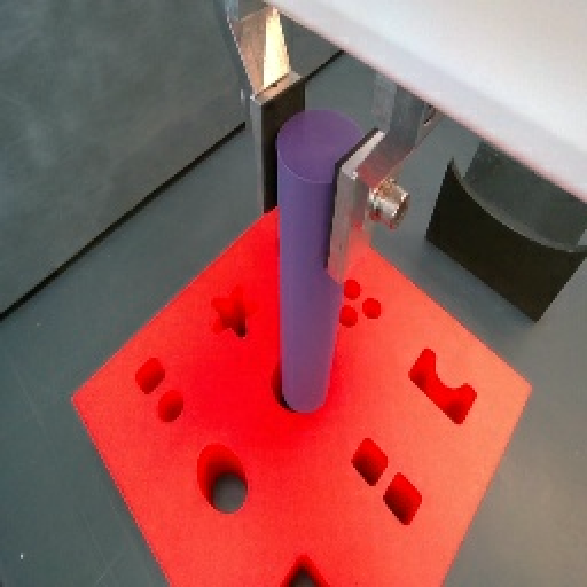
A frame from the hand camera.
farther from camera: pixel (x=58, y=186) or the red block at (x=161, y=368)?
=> Pixel (x=58, y=186).
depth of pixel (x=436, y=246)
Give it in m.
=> ~0.370 meters.
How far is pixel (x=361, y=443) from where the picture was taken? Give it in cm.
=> ~23.1 centimeters.
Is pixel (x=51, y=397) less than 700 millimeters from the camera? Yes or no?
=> Yes.
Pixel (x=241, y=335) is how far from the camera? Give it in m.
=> ~0.317 meters.
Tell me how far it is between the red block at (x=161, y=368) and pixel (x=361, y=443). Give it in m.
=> ~0.149 meters.
